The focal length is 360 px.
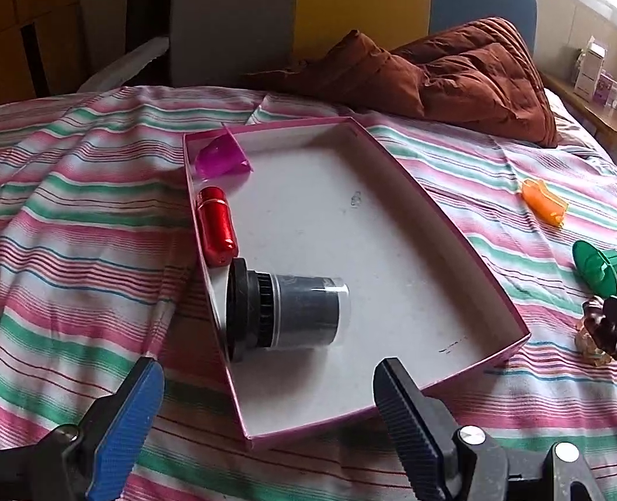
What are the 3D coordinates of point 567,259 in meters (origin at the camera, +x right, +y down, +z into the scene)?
(0.284, 0.007, 0.317)

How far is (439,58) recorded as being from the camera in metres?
0.617

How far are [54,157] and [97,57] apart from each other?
3.875 ft

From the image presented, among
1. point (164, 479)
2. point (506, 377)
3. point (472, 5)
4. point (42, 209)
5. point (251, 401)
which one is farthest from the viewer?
point (472, 5)

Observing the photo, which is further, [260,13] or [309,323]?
[260,13]

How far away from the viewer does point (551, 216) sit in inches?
13.97

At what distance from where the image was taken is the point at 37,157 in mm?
359

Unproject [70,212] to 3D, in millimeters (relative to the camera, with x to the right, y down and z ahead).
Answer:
(-229, -40, 293)

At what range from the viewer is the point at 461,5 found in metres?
0.791

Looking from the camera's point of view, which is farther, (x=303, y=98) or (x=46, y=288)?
(x=303, y=98)

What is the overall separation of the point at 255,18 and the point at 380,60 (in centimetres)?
63.0

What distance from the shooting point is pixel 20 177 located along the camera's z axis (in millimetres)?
331

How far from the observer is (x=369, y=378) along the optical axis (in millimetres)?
203

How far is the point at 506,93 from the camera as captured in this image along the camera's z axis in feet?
1.686

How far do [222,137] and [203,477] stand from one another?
0.883ft

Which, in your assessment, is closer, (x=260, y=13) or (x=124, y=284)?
(x=124, y=284)

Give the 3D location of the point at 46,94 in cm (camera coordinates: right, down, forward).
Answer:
(-89.0, -56.3, 92.1)

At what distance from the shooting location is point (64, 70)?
0.994 metres

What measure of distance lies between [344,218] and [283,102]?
0.256 meters

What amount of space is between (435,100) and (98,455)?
21.12 inches

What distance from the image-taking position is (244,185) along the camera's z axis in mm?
323

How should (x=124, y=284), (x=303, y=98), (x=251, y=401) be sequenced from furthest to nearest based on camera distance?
(x=303, y=98) > (x=124, y=284) > (x=251, y=401)

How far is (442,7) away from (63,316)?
1104 mm
